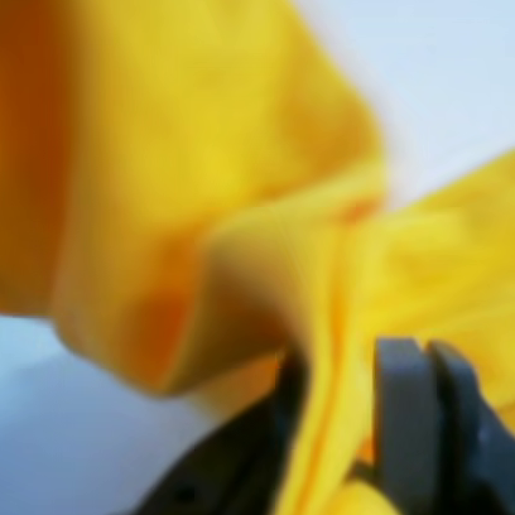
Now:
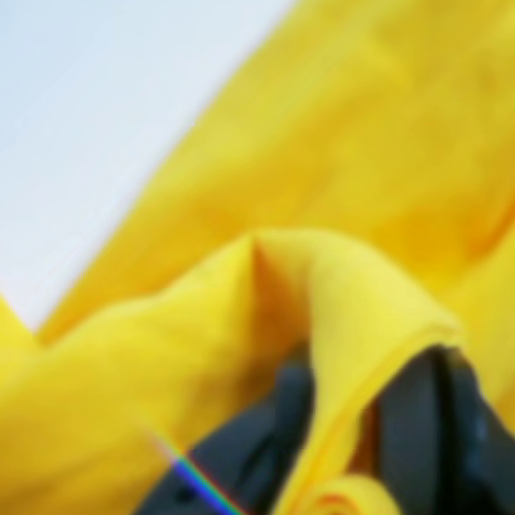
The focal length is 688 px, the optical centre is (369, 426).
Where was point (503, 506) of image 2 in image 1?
on the gripper
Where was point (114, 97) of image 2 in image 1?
out of view
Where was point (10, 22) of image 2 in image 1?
out of view
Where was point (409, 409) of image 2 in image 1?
moved
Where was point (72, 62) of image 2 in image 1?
out of view
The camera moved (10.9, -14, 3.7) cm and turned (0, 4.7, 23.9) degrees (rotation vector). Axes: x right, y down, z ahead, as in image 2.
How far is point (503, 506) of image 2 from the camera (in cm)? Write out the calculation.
Match in image 1: it moves with the camera, so can't triangulate
Estimated depth ~ 8.2 cm
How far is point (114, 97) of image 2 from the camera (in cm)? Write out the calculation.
Match in image 1: out of view, so can't triangulate
Estimated depth ~ 15.7 cm
